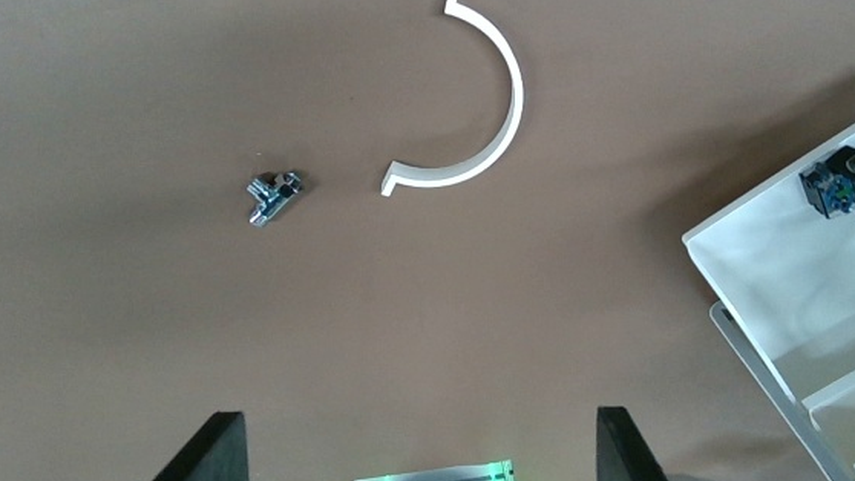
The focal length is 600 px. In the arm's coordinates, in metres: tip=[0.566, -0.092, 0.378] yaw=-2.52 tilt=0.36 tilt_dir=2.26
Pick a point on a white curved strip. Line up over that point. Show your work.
White curved strip: at (405, 175)
Going straight down, the gripper lands at: (435, 76)
Error right in the picture ≈ -0.031 m
Error up in the picture ≈ -0.085 m
Picture right, in the arm's axes = (cos(yaw), sin(yaw)) = (cos(-2.52), sin(-2.52)) = (-0.813, -0.582)
Picture up, in the arm's axes = (-sin(yaw), cos(yaw)) = (0.582, -0.813)
Move = error right × picture right + error up × picture up = -0.031 × (-0.813, -0.582) + (-0.085) × (0.582, -0.813) = (-0.024, 0.087) m
Target = tip + move = (0.566, -0.092) + (-0.024, 0.087) = (0.542, -0.005) m
Distance to move = √((-0.024)² + 0.087²) = 0.090 m
Already lined up (within 0.02 m)? 0.090 ≥ 0.02, so no
